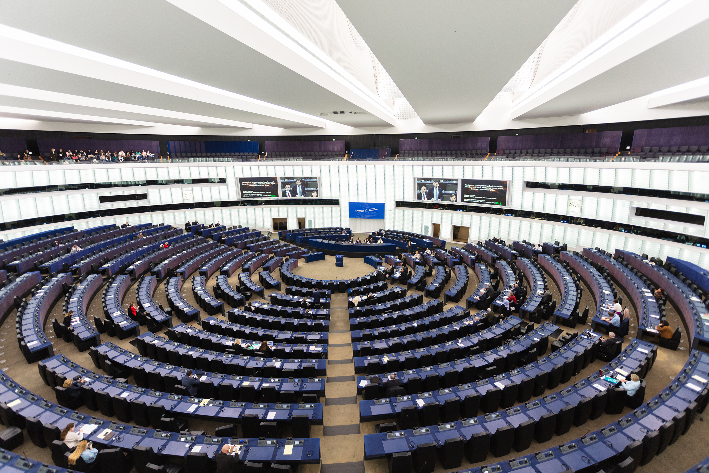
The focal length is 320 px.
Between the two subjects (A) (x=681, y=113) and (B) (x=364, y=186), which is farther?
(B) (x=364, y=186)

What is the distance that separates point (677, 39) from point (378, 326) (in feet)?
45.3

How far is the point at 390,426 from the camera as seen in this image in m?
7.73

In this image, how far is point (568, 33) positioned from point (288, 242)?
25.3 m

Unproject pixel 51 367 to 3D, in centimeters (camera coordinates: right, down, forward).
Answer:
(-902, 390, 952)

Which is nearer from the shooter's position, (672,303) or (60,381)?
(60,381)

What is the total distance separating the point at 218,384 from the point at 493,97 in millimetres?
19351

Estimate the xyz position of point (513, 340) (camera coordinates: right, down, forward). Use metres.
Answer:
(5.57, 3.65, 11.20)

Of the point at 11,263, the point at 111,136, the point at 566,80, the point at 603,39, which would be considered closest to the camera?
the point at 603,39

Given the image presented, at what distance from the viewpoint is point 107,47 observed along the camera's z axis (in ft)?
34.4

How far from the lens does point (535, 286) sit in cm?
1595

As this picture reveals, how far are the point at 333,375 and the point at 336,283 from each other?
7.92 metres

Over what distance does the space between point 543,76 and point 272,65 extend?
16427 mm

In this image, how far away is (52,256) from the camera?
1969 cm

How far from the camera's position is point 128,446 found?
685 cm

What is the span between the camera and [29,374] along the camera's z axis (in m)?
10.5

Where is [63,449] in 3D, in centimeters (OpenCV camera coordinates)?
(-622, 455, 683)

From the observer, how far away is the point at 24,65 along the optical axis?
1105cm

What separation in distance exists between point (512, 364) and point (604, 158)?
746 inches

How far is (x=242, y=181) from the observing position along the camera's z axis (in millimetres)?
33656

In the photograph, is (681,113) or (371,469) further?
(681,113)

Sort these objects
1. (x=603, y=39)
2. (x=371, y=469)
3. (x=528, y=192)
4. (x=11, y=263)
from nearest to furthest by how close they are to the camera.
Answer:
(x=371, y=469), (x=603, y=39), (x=11, y=263), (x=528, y=192)

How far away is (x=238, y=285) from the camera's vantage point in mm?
18344
